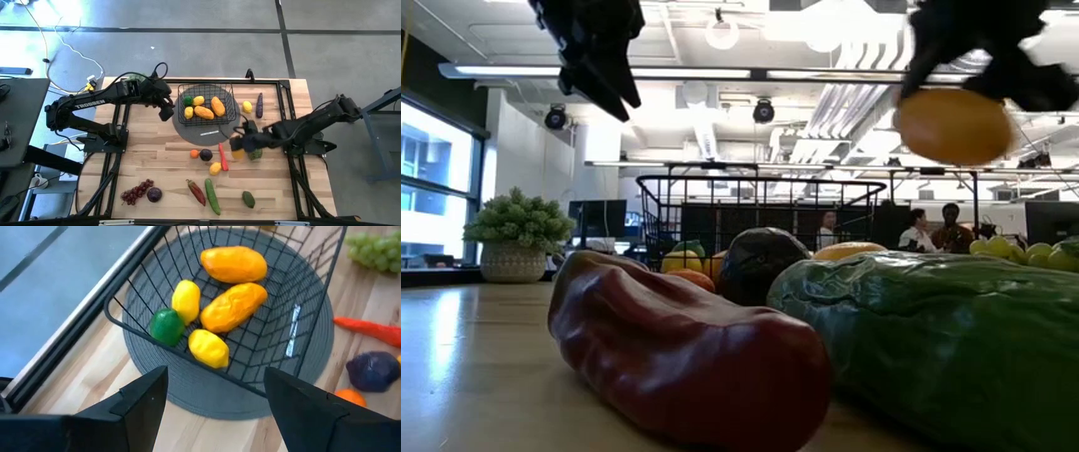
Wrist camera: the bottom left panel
tool tip to the green fruit @ (167, 326), distance please
Measure in centimeters. Return JSON. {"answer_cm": 19.2}
